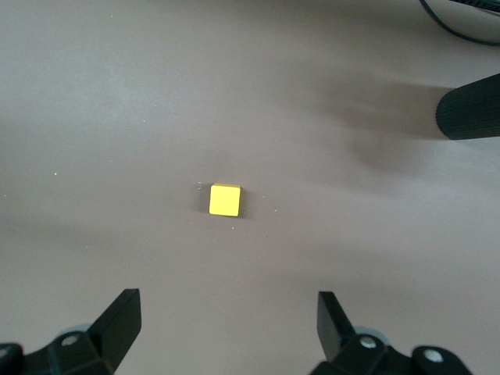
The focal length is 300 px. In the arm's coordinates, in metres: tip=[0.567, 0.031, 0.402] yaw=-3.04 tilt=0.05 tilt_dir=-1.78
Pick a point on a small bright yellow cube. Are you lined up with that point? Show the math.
Small bright yellow cube: pixel (224, 195)
Where the gripper would land: (240, 205)
Gap right in the image ≈ -0.028 m
Gap up in the image ≈ 0.024 m
Image right, in the arm's axes = (cos(yaw), sin(yaw)) = (cos(-3.04), sin(-3.04)) = (-0.995, -0.101)
Image up, in the arm's axes = (-sin(yaw), cos(yaw)) = (0.101, -0.995)
Move = gap right * image right + gap up * image up = -0.028 * (-0.995, -0.101) + 0.024 * (0.101, -0.995) = (0.030, -0.021) m
Target = tip + move = (0.567, 0.031) + (0.030, -0.021) = (0.597, 0.010) m
Distance to move = sqrt(0.030^2 + (-0.021)^2) = 0.037 m
Lined up (within 0.02 m)? 0.037 >= 0.02, so no
